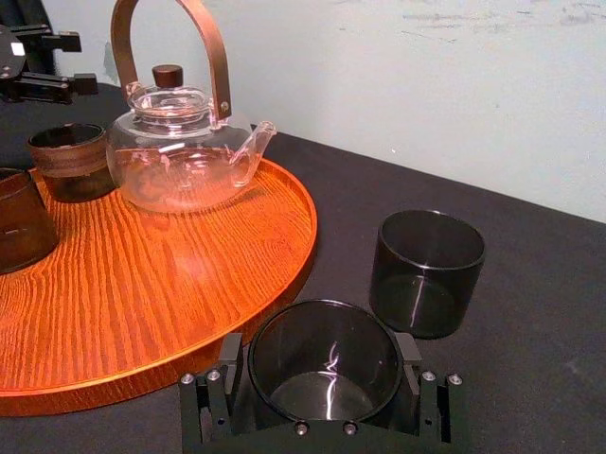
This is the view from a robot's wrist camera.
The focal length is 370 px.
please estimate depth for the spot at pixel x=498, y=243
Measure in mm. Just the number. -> 329
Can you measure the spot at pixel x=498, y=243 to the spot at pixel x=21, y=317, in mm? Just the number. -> 373
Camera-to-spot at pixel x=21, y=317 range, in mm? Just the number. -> 246
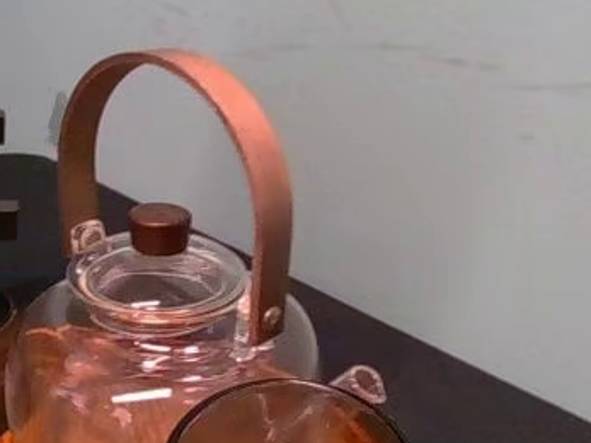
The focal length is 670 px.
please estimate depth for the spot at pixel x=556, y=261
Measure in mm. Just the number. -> 389
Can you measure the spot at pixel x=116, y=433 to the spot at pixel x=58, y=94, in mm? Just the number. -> 607
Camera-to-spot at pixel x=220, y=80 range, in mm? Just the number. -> 247
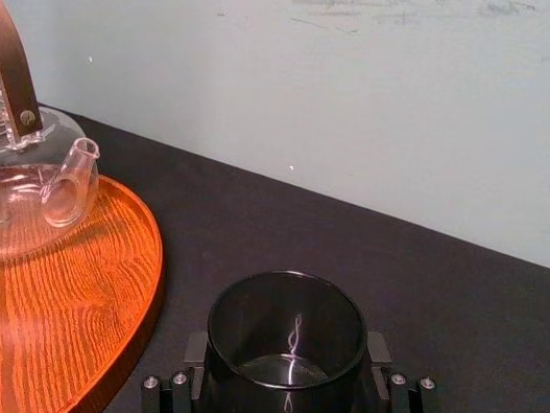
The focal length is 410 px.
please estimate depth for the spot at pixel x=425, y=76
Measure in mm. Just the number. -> 314
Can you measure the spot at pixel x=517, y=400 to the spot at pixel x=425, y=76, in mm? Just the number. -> 225
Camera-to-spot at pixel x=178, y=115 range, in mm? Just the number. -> 465
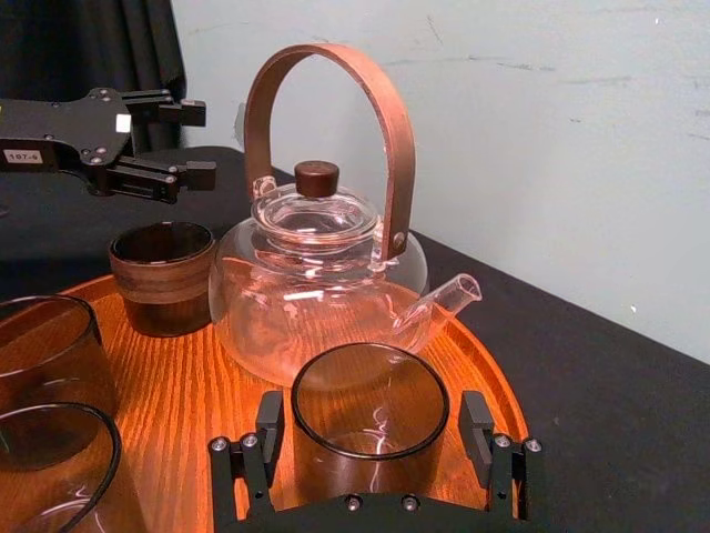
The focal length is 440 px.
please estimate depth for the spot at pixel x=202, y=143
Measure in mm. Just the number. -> 886
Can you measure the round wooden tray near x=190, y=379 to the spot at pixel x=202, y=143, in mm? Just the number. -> 732
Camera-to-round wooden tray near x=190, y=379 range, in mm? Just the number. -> 269
